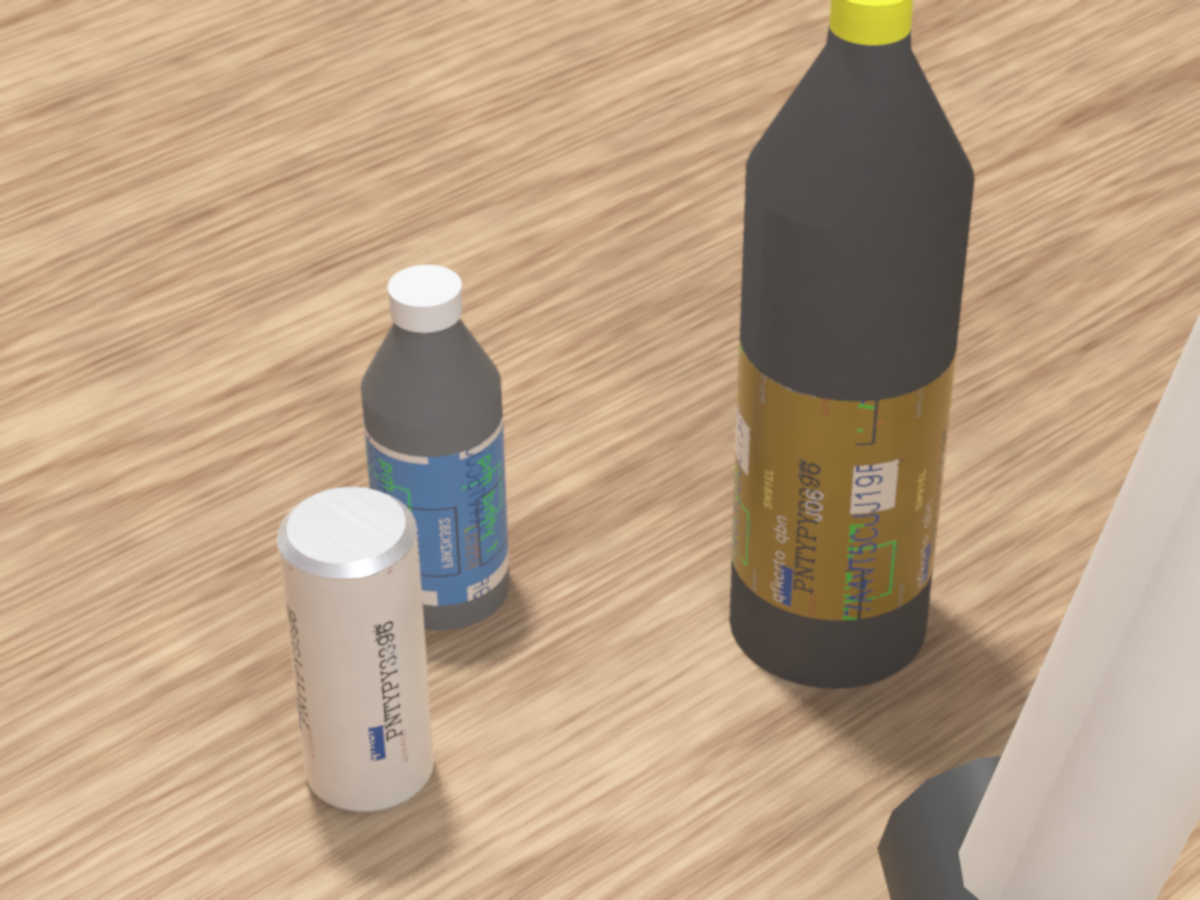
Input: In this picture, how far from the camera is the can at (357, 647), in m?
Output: 0.887 m.
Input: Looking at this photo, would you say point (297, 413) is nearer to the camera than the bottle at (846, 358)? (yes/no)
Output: No.
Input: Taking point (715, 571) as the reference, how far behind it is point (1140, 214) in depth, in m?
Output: 0.236 m.
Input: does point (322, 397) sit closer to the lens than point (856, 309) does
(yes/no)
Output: No.
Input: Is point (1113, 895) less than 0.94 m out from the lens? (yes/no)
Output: Yes.
